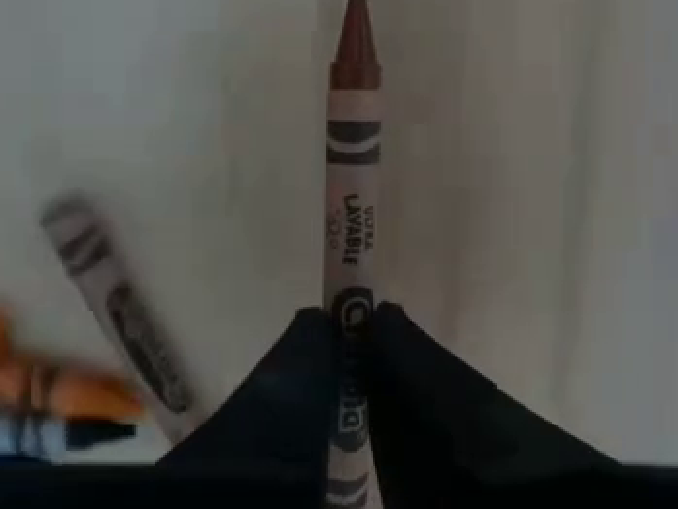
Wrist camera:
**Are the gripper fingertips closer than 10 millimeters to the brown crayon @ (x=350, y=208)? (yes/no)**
no

